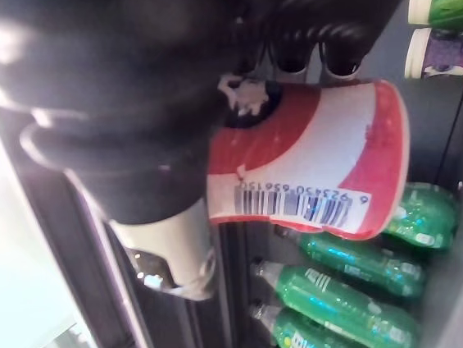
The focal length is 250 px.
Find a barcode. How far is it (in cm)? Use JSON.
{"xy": [328, 211], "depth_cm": 8.3}
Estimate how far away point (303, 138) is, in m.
0.08
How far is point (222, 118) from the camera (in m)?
0.06
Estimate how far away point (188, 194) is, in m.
0.07
